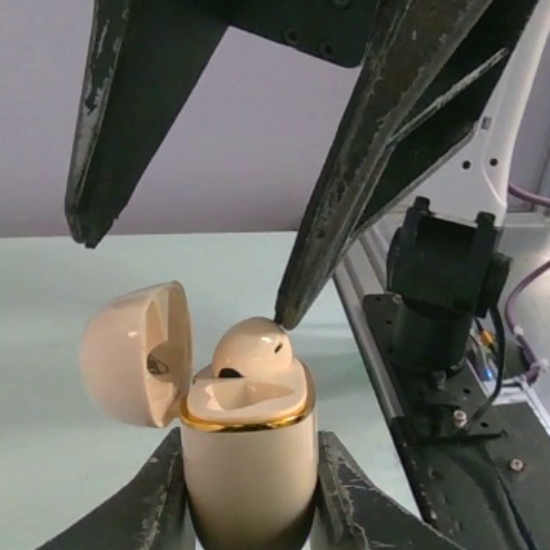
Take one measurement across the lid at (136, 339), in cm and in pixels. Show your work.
Actual size ≈ 2.3 cm
Opposite edges: (136, 291), (136, 424)
Size in pixels = 424 − 291 = 133 px
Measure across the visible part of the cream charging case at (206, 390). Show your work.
Actual size ≈ 4.9 cm
Opposite edges: (132, 292), (309, 525)
Size in pixels = √((309 − 132)² + (525 − 292)²) = 293 px
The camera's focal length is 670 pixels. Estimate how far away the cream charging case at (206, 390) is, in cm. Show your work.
Distance = focal length × actual size ÷ size in pixels = 670 × 4.9 ÷ 293 = 11.2 cm
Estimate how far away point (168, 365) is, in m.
0.12
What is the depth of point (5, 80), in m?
0.69
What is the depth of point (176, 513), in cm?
9.9
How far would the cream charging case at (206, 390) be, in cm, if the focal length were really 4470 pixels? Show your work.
Distance = focal length × actual size ÷ size in pixels = 4470 × 4.9 ÷ 293 = 74.8 cm
